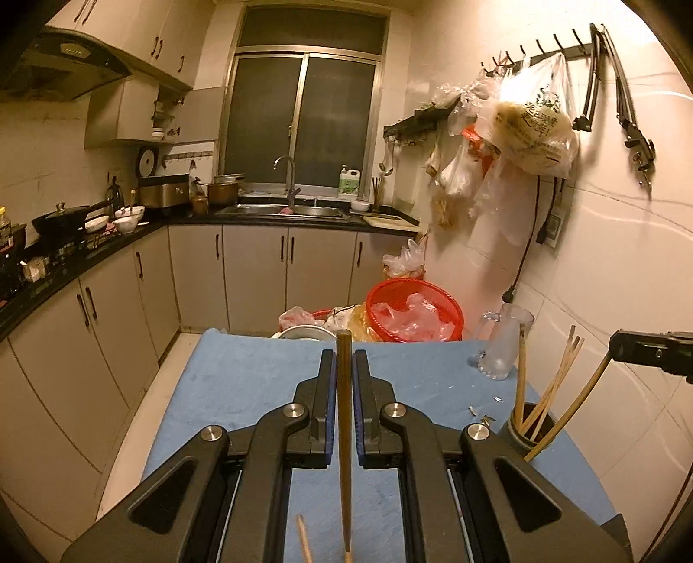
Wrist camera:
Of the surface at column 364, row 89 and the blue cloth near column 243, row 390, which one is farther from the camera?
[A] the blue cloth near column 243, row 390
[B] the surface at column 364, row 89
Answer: B
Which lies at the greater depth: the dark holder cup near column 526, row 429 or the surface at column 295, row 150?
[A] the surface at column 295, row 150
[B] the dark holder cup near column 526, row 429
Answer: A
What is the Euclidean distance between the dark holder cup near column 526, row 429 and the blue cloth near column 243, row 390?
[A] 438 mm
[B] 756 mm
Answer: A
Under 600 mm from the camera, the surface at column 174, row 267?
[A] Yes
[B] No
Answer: B
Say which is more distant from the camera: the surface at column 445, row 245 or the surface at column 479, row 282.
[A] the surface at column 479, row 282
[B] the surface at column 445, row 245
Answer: B
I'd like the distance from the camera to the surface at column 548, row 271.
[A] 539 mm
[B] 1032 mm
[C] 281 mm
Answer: A
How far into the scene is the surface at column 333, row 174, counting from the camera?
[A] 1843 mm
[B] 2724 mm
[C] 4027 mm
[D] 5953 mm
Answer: A
